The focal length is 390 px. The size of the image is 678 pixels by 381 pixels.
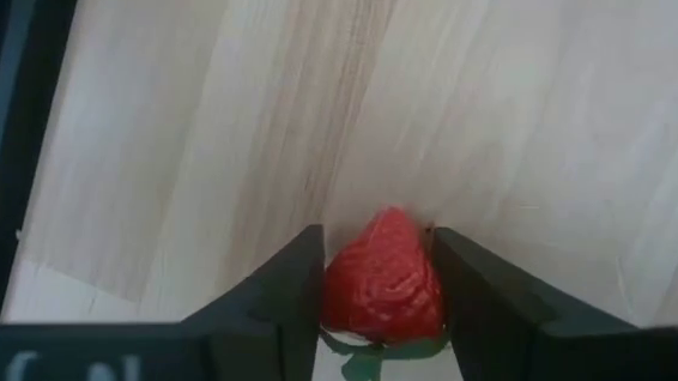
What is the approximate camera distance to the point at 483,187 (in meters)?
0.107

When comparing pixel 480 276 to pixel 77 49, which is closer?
pixel 480 276

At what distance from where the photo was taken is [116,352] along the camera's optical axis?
0.114ft

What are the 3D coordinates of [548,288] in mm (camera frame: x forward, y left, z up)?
(69, -38, -18)

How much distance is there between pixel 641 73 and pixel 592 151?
2.3 cm

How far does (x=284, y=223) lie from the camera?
0.386ft

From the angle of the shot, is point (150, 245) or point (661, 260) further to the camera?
point (150, 245)

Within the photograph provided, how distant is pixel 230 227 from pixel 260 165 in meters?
0.021

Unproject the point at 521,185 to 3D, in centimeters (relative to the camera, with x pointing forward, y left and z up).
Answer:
(10.6, -5.0, 0.2)

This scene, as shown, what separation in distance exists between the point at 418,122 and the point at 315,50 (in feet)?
0.117

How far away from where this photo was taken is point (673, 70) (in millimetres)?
97

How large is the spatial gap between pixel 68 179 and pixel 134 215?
0.026 metres

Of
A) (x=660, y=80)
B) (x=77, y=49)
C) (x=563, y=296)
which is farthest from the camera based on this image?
(x=77, y=49)

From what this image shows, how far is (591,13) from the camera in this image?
0.098 meters

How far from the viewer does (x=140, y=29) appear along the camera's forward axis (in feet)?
0.386

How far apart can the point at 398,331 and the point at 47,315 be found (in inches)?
4.82

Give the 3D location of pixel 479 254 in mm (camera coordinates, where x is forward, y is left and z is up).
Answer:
(85, -31, -14)

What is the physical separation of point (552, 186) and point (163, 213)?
11.5 cm

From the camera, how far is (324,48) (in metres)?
0.109

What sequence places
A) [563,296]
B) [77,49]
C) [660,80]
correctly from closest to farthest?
[563,296]
[660,80]
[77,49]

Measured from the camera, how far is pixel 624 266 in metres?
0.104

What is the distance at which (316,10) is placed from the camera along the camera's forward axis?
4.27 inches

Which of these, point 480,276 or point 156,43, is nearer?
point 480,276
